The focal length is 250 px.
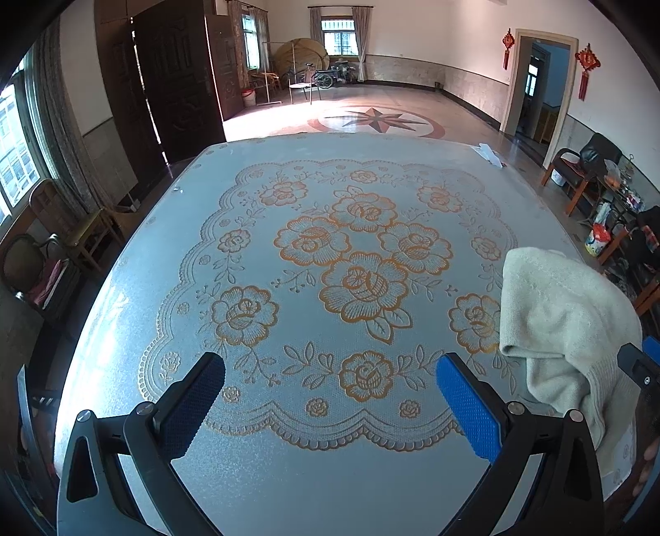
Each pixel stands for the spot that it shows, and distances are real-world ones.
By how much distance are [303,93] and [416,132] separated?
9.801 ft

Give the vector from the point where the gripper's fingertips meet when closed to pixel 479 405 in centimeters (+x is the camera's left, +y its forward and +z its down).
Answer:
(-5.4, -5.9, 1.0)

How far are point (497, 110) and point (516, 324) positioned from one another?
5.64m

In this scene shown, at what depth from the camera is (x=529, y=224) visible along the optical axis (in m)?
0.41

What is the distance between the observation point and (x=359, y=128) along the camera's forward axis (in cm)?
295.5

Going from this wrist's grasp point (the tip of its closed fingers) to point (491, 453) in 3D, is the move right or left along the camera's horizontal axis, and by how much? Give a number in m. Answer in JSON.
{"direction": "right", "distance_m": 0.053}

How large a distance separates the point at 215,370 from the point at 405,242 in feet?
1.12

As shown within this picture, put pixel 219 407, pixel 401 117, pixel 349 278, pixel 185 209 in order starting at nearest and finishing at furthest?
pixel 219 407 → pixel 349 278 → pixel 185 209 → pixel 401 117

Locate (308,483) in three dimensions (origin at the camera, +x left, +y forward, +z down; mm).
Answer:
(21, 189, 199)

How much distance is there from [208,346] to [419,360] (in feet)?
0.83

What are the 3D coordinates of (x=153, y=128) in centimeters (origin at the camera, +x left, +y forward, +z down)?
(215.7, 211.9, -184.9)

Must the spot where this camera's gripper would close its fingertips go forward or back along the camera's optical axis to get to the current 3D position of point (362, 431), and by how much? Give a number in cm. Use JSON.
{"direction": "forward", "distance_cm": 9.1}

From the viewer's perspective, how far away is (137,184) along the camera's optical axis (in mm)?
2140

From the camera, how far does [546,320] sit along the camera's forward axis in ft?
0.75

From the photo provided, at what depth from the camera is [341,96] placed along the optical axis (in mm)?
4283

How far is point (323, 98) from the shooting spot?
416.3cm

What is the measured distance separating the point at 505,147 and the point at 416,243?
13.635 feet

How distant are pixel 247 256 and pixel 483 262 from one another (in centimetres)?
37.1

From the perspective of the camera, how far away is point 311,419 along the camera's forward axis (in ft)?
0.76

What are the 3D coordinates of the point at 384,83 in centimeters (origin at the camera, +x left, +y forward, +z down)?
(-149.5, 533.3, -536.5)

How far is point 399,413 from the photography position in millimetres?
230

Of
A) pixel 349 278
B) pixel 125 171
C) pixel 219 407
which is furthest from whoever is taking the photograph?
pixel 125 171

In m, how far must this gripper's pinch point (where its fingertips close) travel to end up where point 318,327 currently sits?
0.17

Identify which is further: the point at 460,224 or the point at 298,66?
the point at 298,66

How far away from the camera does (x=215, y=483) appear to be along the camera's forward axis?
18.2 centimetres

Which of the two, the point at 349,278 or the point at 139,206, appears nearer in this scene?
the point at 349,278

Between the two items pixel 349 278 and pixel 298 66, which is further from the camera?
pixel 298 66
